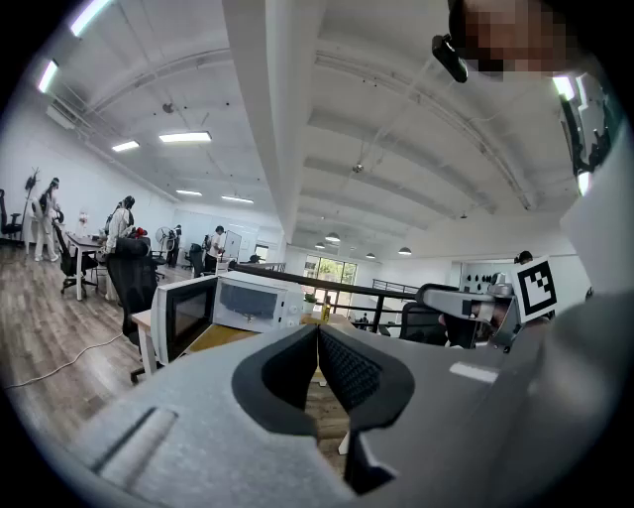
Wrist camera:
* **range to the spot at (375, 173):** 3.43 m
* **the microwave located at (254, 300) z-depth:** 0.67 m
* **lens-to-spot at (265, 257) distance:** 5.42 m
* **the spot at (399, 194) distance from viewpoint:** 3.90 m
